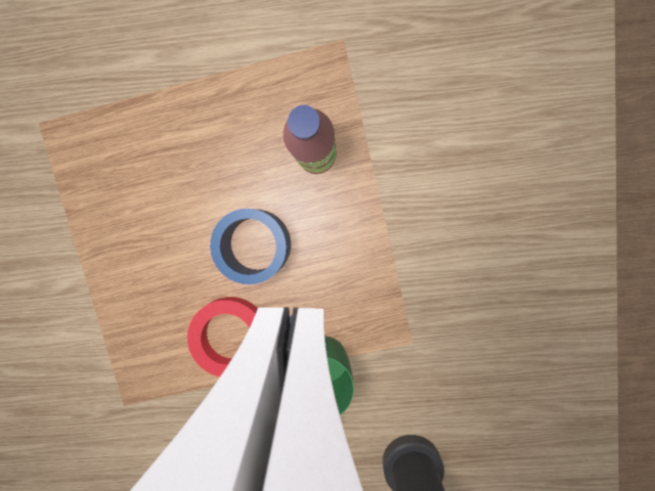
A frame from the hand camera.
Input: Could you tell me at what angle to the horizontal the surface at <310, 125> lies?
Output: 0°
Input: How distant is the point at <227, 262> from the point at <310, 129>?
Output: 230 millimeters
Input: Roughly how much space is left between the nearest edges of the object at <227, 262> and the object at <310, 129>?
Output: 77 millimeters
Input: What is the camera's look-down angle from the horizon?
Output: 84°
